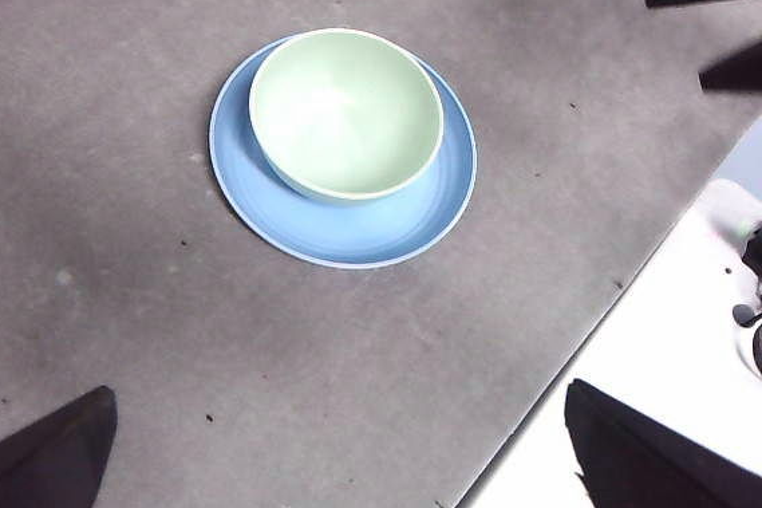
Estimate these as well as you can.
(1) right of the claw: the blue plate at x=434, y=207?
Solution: Yes
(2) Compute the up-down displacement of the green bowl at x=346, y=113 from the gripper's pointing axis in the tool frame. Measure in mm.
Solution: Up by 7 millimeters
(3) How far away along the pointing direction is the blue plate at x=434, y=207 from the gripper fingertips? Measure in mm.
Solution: Approx. 342 millimeters
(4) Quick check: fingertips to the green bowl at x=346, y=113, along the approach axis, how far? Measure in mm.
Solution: Approx. 389 millimeters
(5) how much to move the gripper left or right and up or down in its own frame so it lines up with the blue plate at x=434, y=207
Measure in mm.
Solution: Right by 68 millimeters, down by 58 millimeters
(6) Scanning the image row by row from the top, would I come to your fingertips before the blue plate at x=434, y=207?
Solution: No
